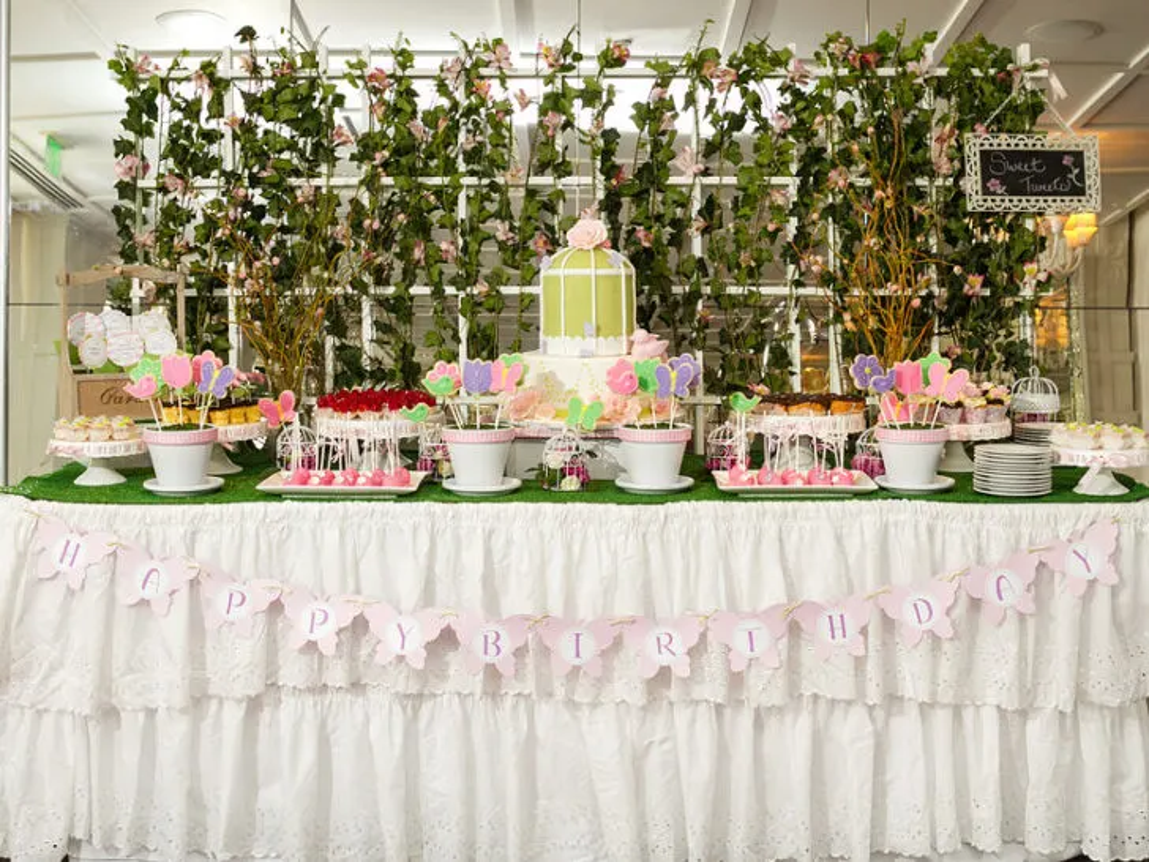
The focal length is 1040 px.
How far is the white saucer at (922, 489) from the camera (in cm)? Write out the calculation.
Opposite edges: (876, 484), (955, 483)
True size ≈ 20.2 cm
Size in pixels = √((955 - 876)² + (484 - 483)²) = 79 px
Depth = focal length × true size / size in pixels = 1040 × 20.2 / 79 = 265.9 cm
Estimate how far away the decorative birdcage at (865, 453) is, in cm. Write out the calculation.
Opposite edges: (861, 433), (875, 478)
True size ≈ 13.4 cm
Size in pixels = √((875 - 861)² + (478 - 433)²) = 47 px
Depth = focal length × true size / size in pixels = 1040 × 13.4 / 47 = 296.5 cm
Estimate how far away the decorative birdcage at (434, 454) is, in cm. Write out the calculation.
Opposite edges: (426, 423), (436, 480)
True size ≈ 16.4 cm
Size in pixels = √((436 - 426)² + (480 - 423)²) = 58 px
Depth = focal length × true size / size in pixels = 1040 × 16.4 / 58 = 294.1 cm
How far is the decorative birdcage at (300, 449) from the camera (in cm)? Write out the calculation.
Opposite edges: (297, 420), (297, 467)
True size ≈ 13.1 cm
Size in pixels = 467 - 420 = 47 px
Depth = focal length × true size / size in pixels = 1040 × 13.1 / 47 = 289.9 cm
